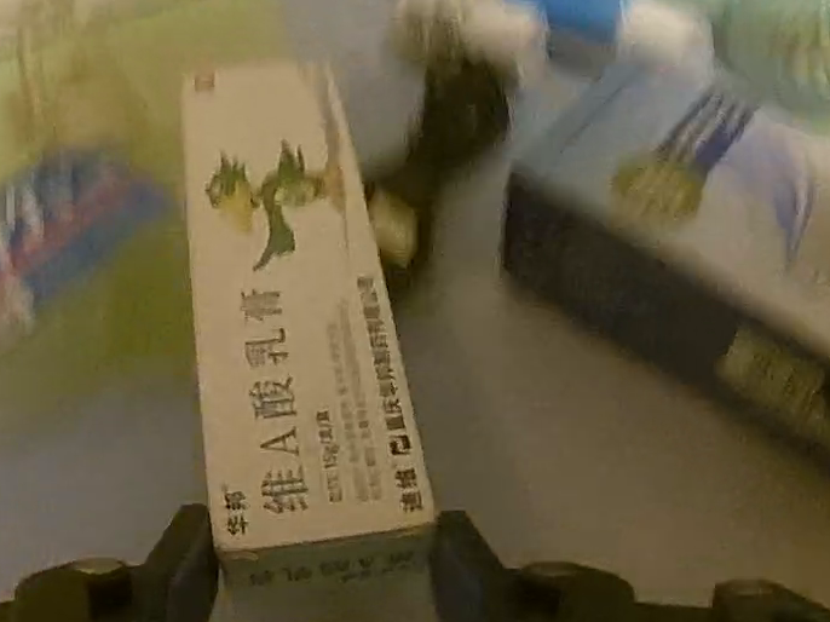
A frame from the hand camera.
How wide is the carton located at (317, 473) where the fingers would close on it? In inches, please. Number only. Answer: 1.4
